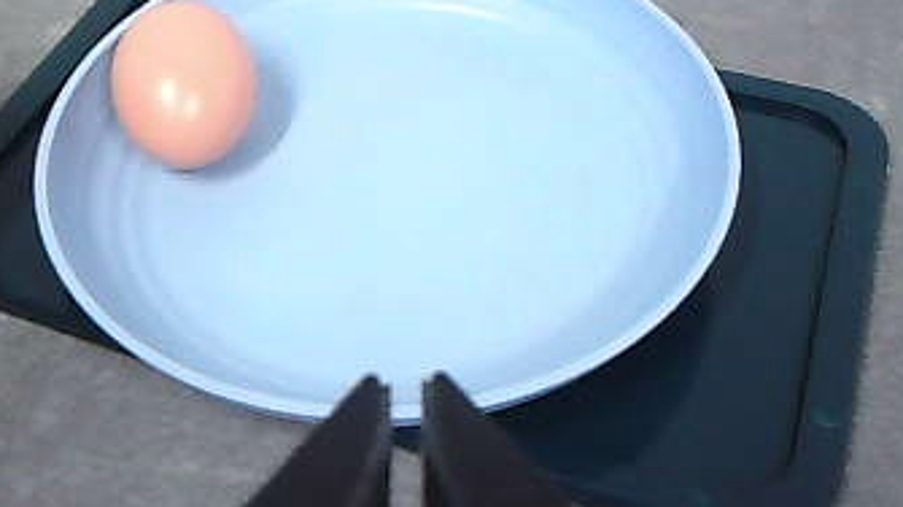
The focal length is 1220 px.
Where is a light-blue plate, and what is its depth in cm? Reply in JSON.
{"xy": [475, 187], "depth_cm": 36.8}
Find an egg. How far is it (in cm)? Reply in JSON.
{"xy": [181, 79], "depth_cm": 35.1}
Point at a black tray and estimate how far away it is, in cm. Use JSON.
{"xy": [710, 432], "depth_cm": 31.1}
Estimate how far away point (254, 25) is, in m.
0.409
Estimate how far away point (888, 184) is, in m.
0.379
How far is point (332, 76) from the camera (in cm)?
40.2
